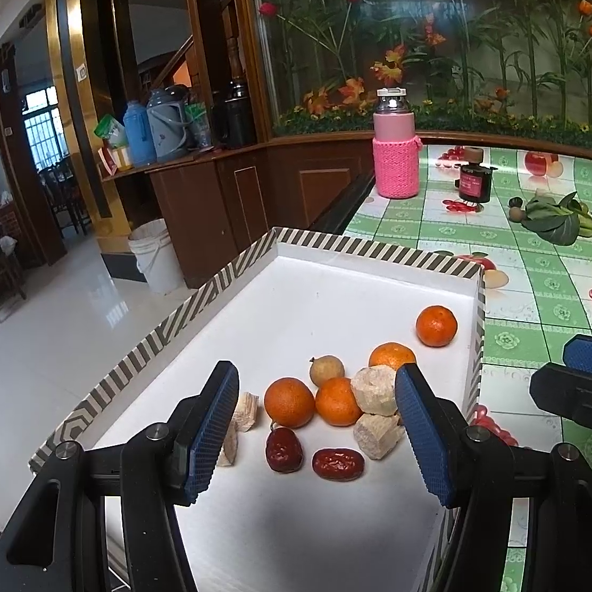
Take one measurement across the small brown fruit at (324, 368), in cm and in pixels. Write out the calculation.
Physical size ≈ 2.3 cm
Edges: (309, 375), (341, 362)
Apparent size = sqrt((341 - 309)^2 + (375 - 362)^2) = 35 px
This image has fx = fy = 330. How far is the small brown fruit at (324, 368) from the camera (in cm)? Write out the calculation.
Distance from the camera = focal length * physical size / apparent size = 330 * 2.3 / 35 = 21.7 cm
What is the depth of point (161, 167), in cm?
135.7
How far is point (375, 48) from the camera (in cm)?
105.4
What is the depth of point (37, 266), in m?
2.613
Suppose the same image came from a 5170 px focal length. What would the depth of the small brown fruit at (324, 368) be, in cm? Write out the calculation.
Distance from the camera = focal length * physical size / apparent size = 5170 * 2.3 / 35 = 339.7 cm
